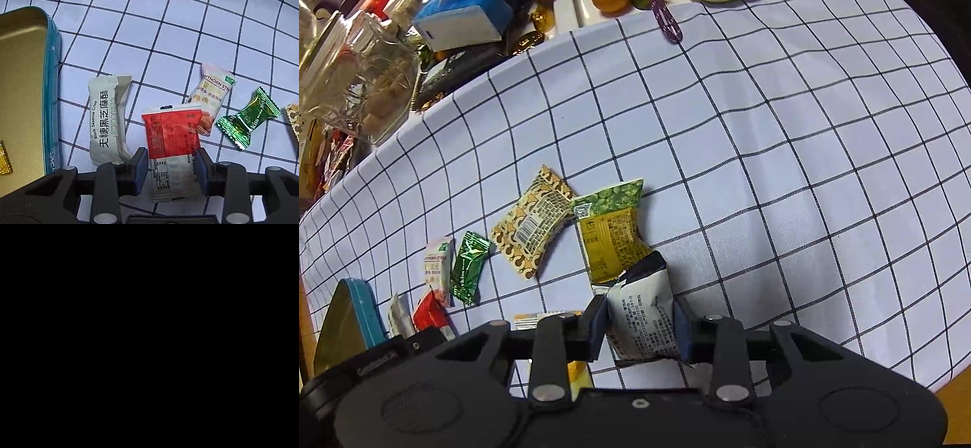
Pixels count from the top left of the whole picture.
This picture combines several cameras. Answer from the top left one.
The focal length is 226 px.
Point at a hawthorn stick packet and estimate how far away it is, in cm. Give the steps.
Location: (213, 97)
Opposite edges: (191, 91), (221, 106)
Size in the image = sqrt((221 - 191)^2 + (106 - 91)^2) = 34 px
True size ≈ 2.8 cm
Distance from the camera = focal length * true size / size in the image = 226 * 2.8 / 34 = 18.6 cm
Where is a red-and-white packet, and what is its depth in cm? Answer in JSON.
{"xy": [172, 145], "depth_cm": 17.3}
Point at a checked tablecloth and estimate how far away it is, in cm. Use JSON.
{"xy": [201, 3], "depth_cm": 22.5}
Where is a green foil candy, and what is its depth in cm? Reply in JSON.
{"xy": [249, 120], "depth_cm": 18.3}
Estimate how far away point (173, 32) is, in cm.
22.0
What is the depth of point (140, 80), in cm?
20.4
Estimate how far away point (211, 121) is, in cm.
18.7
